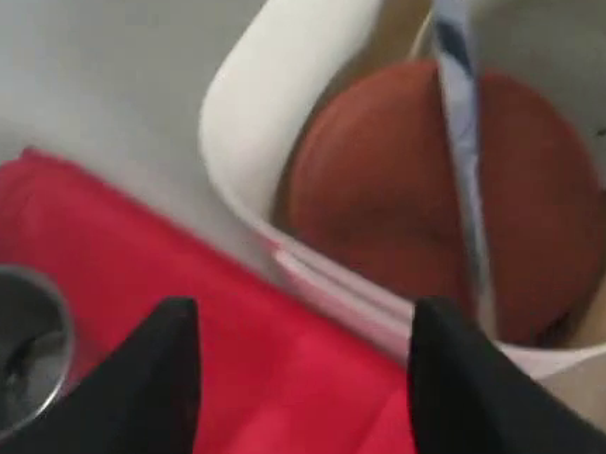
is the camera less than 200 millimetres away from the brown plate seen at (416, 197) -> no
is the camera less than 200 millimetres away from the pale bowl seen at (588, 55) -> no
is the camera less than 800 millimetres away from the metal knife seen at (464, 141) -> yes
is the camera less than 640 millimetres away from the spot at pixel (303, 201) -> yes
